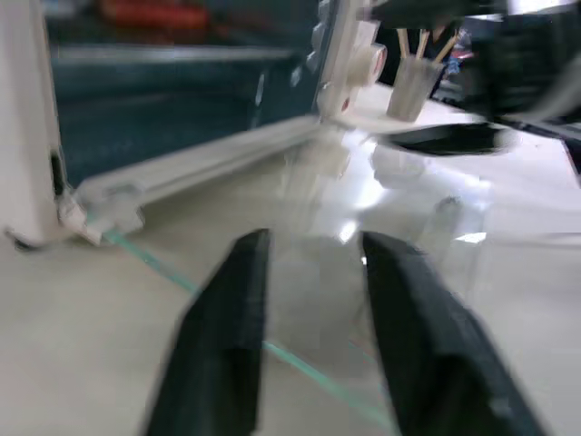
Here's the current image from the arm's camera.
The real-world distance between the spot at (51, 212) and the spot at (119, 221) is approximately 2.7cm.
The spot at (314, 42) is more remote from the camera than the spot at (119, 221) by 17.1cm.
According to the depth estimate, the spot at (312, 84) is 35.1cm from the camera.
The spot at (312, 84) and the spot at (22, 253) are 27.8cm apart.
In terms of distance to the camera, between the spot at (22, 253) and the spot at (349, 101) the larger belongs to the spot at (349, 101).
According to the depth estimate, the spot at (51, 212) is 14.8cm from the camera.
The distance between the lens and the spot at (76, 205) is 15.0cm.
